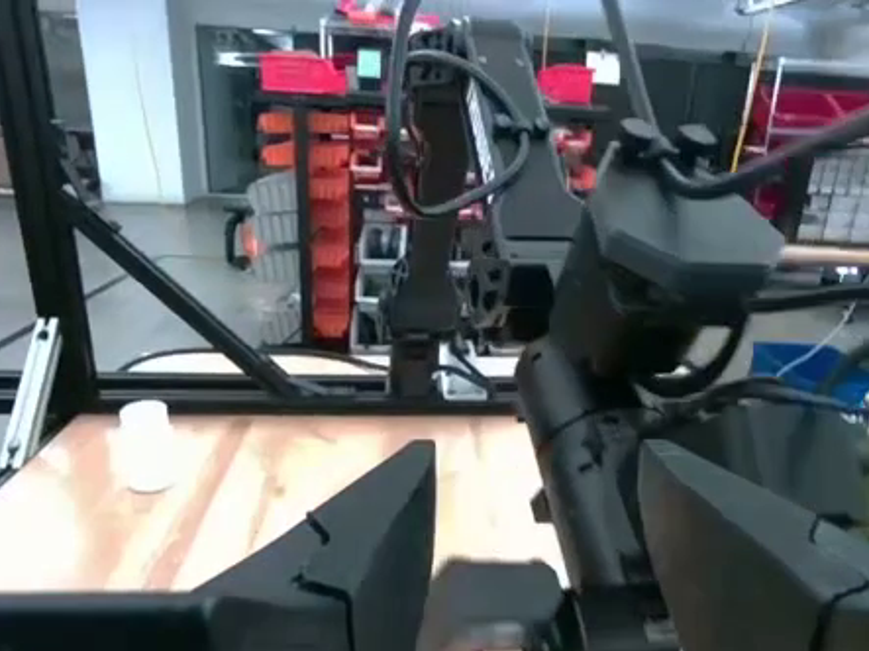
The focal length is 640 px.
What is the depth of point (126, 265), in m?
0.62
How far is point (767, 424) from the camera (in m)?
0.18
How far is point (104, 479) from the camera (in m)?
0.55
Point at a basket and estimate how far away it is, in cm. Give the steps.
Location: (299, 71)
Opposite edges: (261, 72), (338, 72)
Span in the image = 338 - 261 = 77 px
True span ≈ 28.3 cm
Distance = focal length × true span / span in the image = 640 × 28.3 / 77 = 235.2 cm
